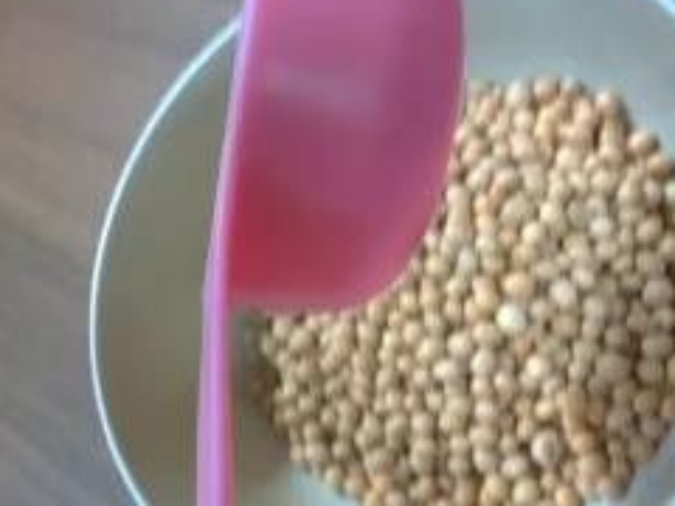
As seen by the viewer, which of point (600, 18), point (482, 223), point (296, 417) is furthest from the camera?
point (296, 417)

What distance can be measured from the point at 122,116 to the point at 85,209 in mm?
47

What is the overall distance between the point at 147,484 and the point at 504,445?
9.1 centimetres

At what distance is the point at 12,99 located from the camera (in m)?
0.46

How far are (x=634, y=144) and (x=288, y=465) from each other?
5.00 inches

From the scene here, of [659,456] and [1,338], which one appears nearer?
[659,456]

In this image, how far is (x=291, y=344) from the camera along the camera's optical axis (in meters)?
0.27

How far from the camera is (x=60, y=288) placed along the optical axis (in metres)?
0.40

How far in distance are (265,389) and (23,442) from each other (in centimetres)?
16.5

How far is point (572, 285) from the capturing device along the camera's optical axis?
23.2cm

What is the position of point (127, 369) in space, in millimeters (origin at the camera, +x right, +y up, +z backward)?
(-58, -32, -248)

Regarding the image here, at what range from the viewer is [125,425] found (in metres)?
0.23

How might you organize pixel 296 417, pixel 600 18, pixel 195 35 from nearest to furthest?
1. pixel 600 18
2. pixel 296 417
3. pixel 195 35

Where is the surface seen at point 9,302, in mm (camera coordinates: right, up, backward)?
(-155, -23, -416)

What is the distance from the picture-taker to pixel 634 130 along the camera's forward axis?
24.1cm

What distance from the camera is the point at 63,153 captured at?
429 mm

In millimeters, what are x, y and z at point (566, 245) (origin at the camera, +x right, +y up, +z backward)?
(56, 2, -236)

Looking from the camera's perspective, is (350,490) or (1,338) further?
(1,338)

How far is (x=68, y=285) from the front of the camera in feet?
1.31

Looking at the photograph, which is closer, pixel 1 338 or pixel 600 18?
pixel 600 18

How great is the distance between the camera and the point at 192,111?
261 mm

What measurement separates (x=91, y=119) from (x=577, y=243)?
0.27 m

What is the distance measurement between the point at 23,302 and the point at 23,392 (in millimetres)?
43
